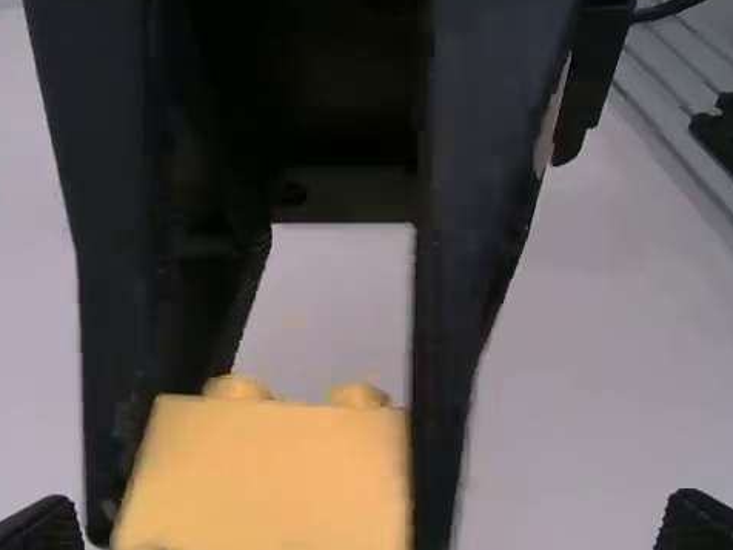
Q: Depth estimate for point [133, 173], please. In centimetres, please.
A: 7.6 centimeters.
Q: Tell me how far it is between point [3, 233] and point [133, 173]. In centimetres, please.
A: 46.4 centimeters.
Q: For this photo, is point [3, 233] or point [453, 298] closer to the camera?
A: Point [453, 298].
Q: Distance of point [190, 432] from the lens? In centimetres, please.
A: 7.0 centimeters.
Q: depth from camera for point [439, 439]
In centimetres, please.
A: 6.3 centimeters.
